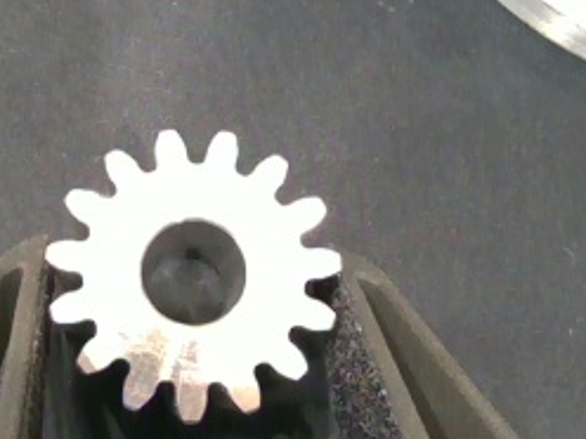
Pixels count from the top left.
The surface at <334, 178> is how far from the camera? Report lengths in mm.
Maybe 144 mm.
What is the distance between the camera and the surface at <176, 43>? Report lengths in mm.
Around 142 mm.
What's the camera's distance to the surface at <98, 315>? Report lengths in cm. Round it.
It's about 10 cm away.
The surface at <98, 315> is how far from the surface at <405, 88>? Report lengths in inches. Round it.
It's about 3 in.
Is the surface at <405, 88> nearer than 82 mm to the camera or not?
No.
